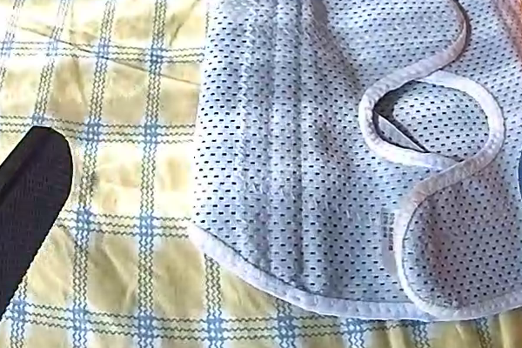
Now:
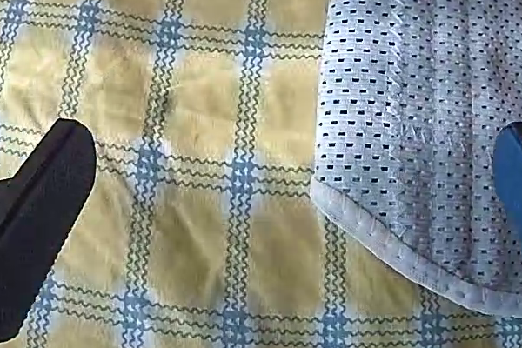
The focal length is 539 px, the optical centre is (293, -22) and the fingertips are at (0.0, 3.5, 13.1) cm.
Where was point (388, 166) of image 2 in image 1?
[236, 211]
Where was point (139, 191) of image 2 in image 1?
[78, 238]
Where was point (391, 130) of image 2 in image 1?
[237, 187]
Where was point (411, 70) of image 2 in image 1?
[252, 144]
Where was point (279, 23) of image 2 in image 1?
[167, 118]
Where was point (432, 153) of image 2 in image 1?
[269, 201]
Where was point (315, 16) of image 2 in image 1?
[192, 111]
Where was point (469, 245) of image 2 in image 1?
[300, 264]
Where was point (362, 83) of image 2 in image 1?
[217, 156]
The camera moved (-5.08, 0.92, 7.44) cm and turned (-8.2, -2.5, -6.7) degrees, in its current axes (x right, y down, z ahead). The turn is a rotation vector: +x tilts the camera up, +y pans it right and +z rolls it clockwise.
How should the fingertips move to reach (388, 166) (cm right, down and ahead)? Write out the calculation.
In image 1: (236, 211)
Lens distortion: too large to triangulate
Depth ~ 14.7 cm
Right of the camera ~ 2.7 cm
Down from the camera ~ 5.4 cm
From the fingertips = (right, down, depth) - fingertips = (2.7, 5.4, 14.7) - (0.0, 3.5, 13.1) = (2.7, 1.9, 1.6) cm
Between the fingers? no
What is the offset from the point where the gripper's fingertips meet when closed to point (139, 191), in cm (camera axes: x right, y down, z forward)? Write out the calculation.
In image 1: (78, 238)
Lens distortion: too large to triangulate
Depth ~ 14.8 cm
Right of the camera ~ -4.6 cm
Down from the camera ~ 6.4 cm
From the fingertips = (right, down, depth) - fingertips = (-4.6, 6.4, 14.8) - (0.0, 3.5, 13.1) = (-4.6, 2.9, 1.7) cm
Between the fingers? no
